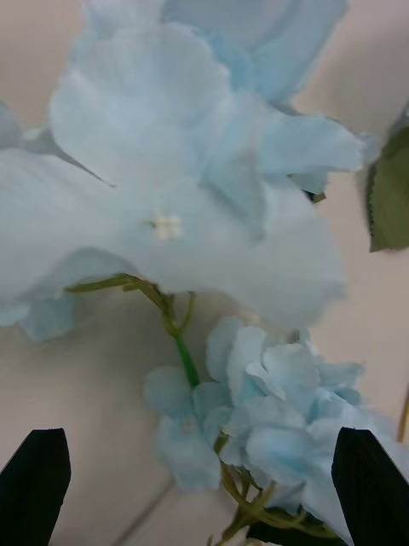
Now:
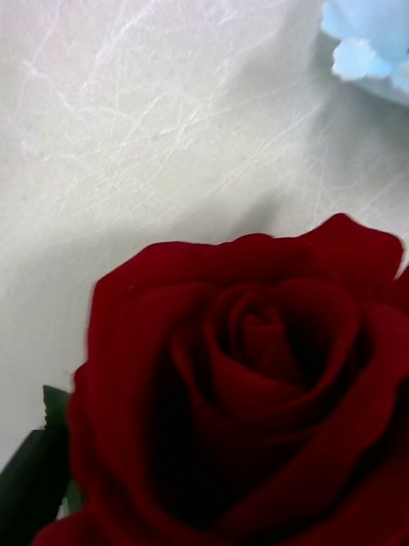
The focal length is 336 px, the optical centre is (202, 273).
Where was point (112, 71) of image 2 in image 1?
out of view
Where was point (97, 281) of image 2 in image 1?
out of view
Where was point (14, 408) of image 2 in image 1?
out of view
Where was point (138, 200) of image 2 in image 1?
out of view
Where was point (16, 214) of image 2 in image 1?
out of view
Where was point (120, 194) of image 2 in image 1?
out of view
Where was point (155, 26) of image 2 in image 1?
out of view
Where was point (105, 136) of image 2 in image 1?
out of view
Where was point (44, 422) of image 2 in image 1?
out of view
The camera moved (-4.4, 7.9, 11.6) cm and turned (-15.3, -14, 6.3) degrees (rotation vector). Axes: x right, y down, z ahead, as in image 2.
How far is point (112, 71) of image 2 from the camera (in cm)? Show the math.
Match in image 1: out of view, so can't triangulate
Estimated depth ≈ 7.7 cm
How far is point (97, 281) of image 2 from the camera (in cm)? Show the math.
Match in image 1: out of view, so can't triangulate
Estimated depth ≈ 8.6 cm
